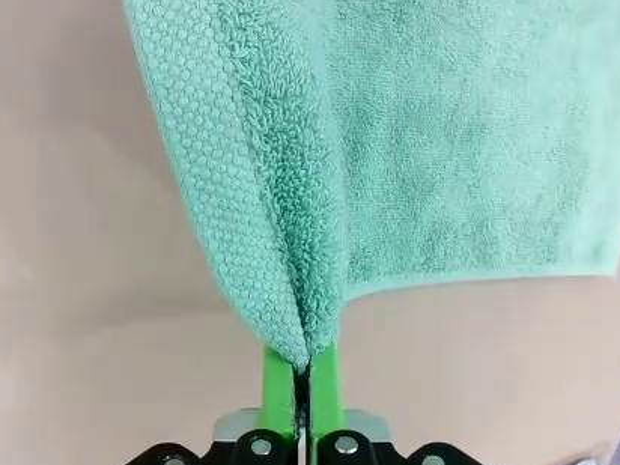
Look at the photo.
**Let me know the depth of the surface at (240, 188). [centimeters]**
12.3 centimeters.

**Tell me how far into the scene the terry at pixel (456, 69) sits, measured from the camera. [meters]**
Estimated at 0.247 meters.

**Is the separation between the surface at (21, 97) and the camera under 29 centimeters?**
Yes.

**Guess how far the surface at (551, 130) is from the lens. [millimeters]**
I'd estimate 274 millimeters.

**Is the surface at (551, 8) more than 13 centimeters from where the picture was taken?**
Yes.

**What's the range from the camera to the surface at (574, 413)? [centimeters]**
Roughly 37.2 centimeters.

